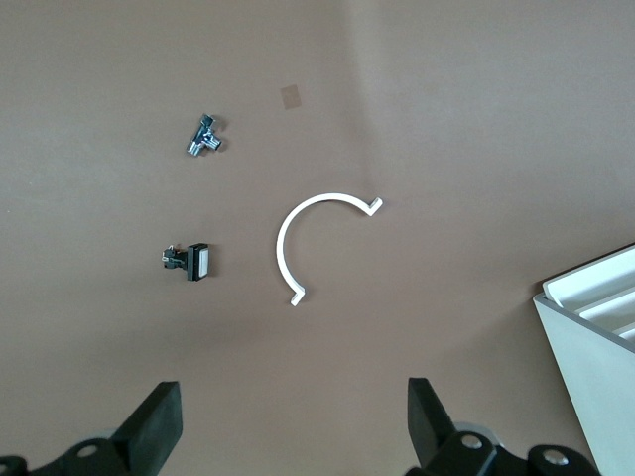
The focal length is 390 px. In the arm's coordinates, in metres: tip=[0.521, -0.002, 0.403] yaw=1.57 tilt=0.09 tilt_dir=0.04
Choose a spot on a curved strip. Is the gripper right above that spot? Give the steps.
Curved strip: at (327, 197)
Going straight down, the gripper lands at: (312, 234)
Offset right in the picture: about 0.023 m
Offset up in the picture: about 0.054 m
Picture right, in the arm's axes = (cos(yaw), sin(yaw)) = (cos(1.57), sin(1.57)) = (0.001, 1.000)
Picture up, in the arm's axes = (-sin(yaw), cos(yaw)) = (-1.000, 0.001)
Move = offset right * picture right + offset up * picture up = 0.023 * (0.001, 1.000) + 0.054 * (-1.000, 0.001) = (-0.054, 0.023) m
Target = tip + move = (0.521, -0.002) + (-0.054, 0.023) = (0.467, 0.021) m
Length of the move = sqrt((-0.054)^2 + 0.023^2) = 0.059 m
Lined up (within 0.02 m)? 0.059 >= 0.02, so no
